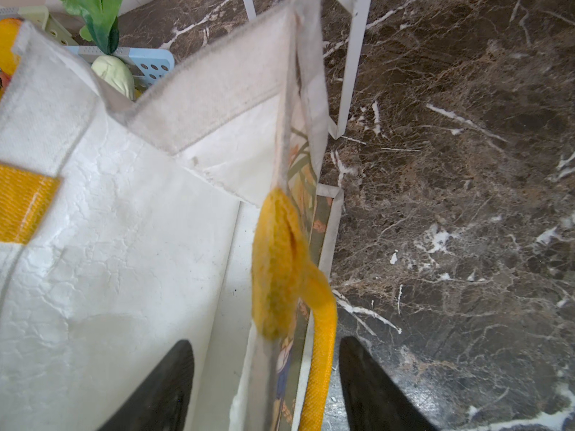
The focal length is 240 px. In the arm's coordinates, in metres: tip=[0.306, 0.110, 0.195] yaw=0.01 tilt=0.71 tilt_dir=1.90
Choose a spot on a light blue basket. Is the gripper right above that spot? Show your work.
Light blue basket: pixel (151, 63)
Going straight down, the gripper lands at: (262, 350)
Gap right in the picture ≈ -0.163 m
Gap up in the picture ≈ 0.248 m
Picture right, in the arm's axes = (cos(yaw), sin(yaw)) = (cos(0.01), sin(0.01)) = (1.000, 0.010)
Picture up, in the arm's axes = (-sin(yaw), cos(yaw)) = (-0.010, 1.000)
Move = gap right × picture right + gap up × picture up = -0.163 × (1.000, 0.010) + 0.248 × (-0.010, 1.000) = (-0.165, 0.246) m
Target = tip + move = (0.306, 0.110) + (-0.165, 0.246) = (0.141, 0.356) m
Distance to move = √((-0.165)² + 0.246²) = 0.296 m
Lined up (within 0.02 m)? 0.296 ≥ 0.02, so no
